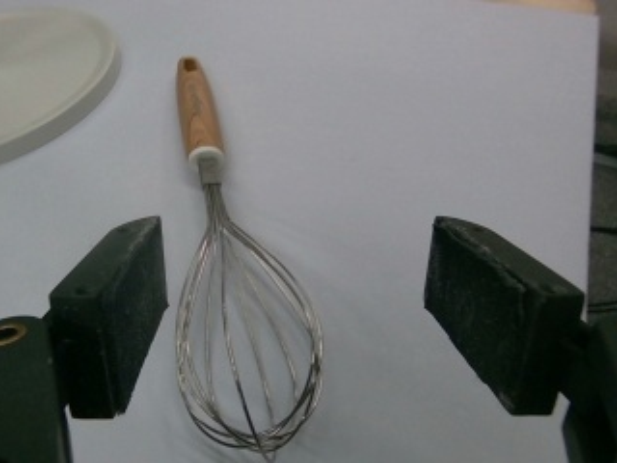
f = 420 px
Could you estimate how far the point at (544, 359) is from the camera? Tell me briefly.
Somewhere near 7.5 cm.
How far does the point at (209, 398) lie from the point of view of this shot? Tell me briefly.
I'd say 16.2 cm.
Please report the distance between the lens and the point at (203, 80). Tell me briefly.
The depth is 26.9 cm.
